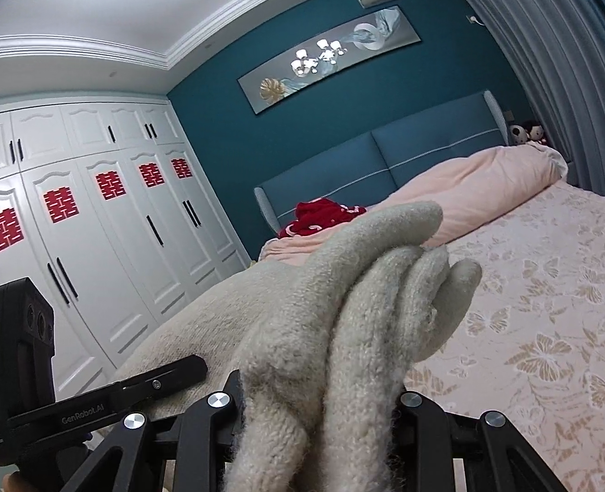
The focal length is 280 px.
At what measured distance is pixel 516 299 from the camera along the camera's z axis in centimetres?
56.5

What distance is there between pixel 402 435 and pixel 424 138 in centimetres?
201.2

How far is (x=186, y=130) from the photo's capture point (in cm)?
235.3

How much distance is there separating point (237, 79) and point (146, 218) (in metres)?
1.396

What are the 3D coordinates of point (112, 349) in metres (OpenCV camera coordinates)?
(-0.949, 0.477, 1.110)

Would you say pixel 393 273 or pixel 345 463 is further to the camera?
pixel 393 273

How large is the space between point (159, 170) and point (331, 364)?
87.73 inches

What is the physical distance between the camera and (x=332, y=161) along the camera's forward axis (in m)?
1.972

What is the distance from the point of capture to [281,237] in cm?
170.5

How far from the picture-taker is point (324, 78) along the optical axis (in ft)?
6.331

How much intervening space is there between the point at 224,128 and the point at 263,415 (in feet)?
8.241

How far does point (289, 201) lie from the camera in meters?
2.097

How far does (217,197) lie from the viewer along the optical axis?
245.7cm

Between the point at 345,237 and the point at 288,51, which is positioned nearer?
the point at 345,237

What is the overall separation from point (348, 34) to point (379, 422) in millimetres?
2449

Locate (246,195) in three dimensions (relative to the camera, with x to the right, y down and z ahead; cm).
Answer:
(-47.2, -42.9, 236.0)

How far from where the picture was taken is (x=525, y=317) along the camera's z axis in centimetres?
49.1

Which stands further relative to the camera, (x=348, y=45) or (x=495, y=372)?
(x=348, y=45)

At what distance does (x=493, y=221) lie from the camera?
1055mm

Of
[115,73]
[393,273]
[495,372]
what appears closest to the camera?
[393,273]

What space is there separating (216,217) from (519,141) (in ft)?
8.161

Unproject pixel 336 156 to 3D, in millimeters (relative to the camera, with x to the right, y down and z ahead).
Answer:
(237, -642, 1962)

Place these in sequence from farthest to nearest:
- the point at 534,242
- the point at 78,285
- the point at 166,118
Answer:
the point at 166,118 > the point at 78,285 > the point at 534,242
